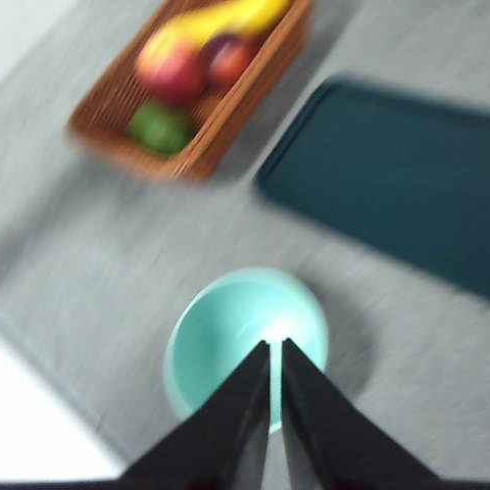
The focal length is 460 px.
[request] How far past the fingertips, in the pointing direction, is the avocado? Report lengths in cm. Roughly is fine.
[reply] 38
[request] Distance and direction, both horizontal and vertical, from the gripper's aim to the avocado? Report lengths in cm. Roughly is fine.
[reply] left 12 / up 1
